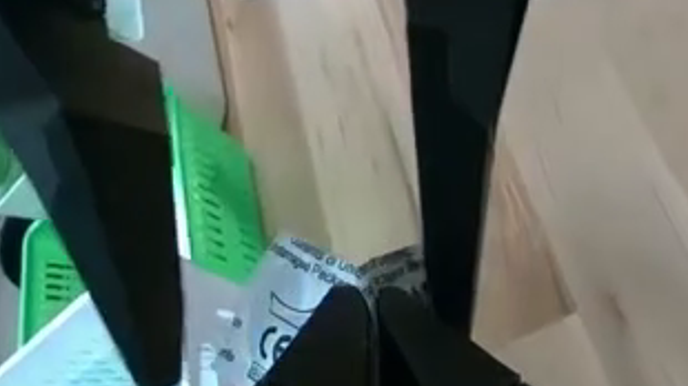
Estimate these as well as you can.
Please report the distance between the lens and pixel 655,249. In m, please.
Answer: The depth is 0.215 m.
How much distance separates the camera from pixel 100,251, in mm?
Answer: 124 mm.
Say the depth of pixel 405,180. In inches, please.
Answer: Estimated at 11.6 in.
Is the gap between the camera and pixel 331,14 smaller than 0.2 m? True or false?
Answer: False
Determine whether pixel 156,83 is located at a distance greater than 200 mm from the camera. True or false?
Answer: False
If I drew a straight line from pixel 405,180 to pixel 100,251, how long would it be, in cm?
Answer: Around 18.4 cm.
